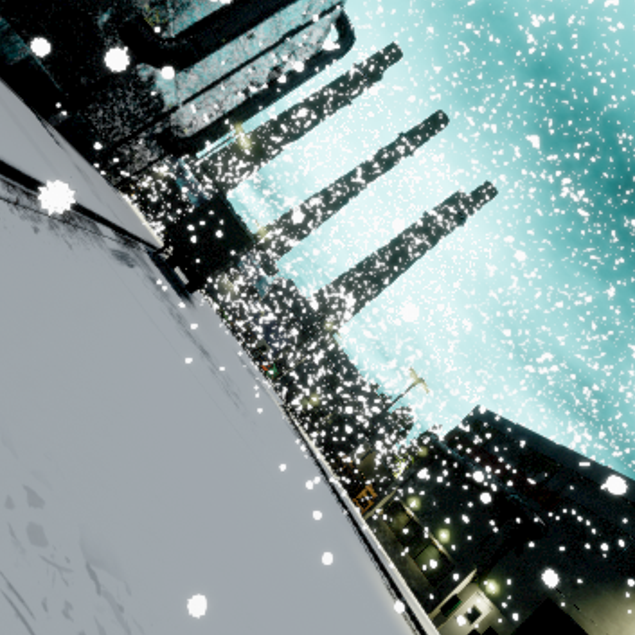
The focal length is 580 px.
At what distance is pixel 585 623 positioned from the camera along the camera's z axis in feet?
77.1

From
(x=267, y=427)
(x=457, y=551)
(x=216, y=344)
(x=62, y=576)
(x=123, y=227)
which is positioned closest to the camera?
(x=62, y=576)

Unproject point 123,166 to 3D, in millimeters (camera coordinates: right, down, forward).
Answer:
(-10602, -8366, 30934)

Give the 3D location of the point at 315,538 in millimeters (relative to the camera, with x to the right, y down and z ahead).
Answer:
(-15, 4310, 12268)

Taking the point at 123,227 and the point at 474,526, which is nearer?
the point at 123,227

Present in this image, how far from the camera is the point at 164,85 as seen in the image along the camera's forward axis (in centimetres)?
2292

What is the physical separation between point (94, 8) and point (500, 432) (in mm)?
32698

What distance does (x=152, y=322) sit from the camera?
11.4m

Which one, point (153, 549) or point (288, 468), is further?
point (288, 468)

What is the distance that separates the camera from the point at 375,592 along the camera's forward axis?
1601 cm

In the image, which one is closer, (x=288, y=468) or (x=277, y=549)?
(x=277, y=549)

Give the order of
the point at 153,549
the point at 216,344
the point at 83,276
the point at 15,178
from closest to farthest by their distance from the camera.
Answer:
the point at 153,549 → the point at 15,178 → the point at 83,276 → the point at 216,344

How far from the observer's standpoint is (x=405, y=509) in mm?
37823

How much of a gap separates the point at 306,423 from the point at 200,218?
150 ft

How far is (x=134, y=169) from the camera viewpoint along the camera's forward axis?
3329cm

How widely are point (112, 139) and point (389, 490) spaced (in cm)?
2824

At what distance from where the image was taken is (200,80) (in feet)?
82.9

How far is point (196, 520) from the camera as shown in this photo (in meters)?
5.44

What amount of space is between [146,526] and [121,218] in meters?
17.2

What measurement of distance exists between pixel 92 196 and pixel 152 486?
11839 mm

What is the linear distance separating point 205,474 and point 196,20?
1711 cm

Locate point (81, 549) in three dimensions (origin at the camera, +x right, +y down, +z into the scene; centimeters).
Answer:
(-119, 114, 316)

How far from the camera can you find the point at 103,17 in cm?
1477
